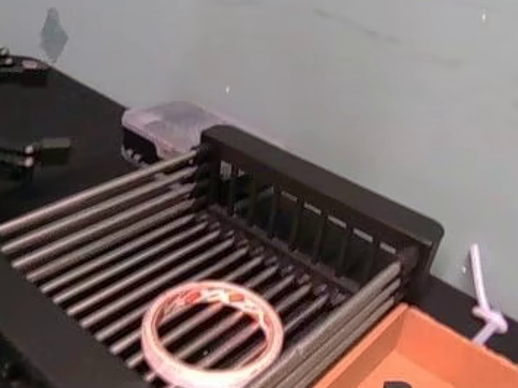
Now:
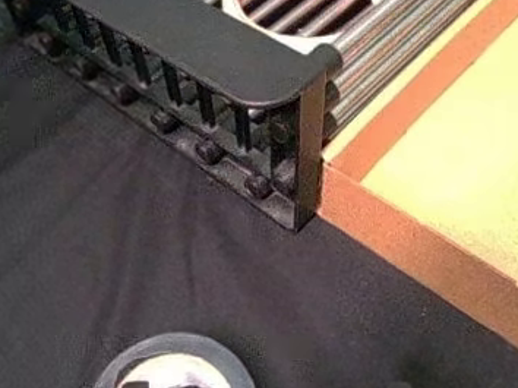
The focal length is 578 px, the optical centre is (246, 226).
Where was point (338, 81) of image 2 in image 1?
out of view
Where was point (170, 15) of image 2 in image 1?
[94, 371]
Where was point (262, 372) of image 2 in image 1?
out of view
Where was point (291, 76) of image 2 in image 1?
out of view
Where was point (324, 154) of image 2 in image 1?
out of view
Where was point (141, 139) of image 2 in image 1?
out of view
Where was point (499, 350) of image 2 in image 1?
out of view
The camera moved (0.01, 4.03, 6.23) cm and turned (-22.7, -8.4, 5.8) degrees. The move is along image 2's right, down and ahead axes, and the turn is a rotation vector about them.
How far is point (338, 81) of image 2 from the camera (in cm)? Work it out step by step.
In image 1: out of view, so can't triangulate
Estimated depth: about 22.0 cm
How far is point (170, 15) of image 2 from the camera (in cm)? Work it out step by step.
In image 1: (94, 371)
Lens distortion: small
Corrected for the turn = (94, 371) rotated by (22.7, 8.4, -5.8) degrees = (188, 147)
Shift in y = 147 - 15 = 132 px
Pixels from centre = 147 - 226 = -79 px
Depth = (focal length * move down - pixels from centre * move ahead) / shift = (578 * 4.03 - (-79) * 6.23) / 132 = (2329.34 - (-492.17)) / 132 = 2821.51 / 132 = 21.4 cm
